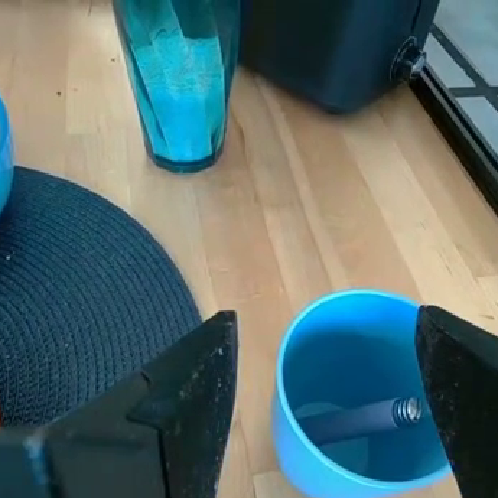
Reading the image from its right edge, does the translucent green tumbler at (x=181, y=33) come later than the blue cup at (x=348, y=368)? yes
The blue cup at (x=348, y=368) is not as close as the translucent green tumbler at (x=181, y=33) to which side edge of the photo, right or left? left
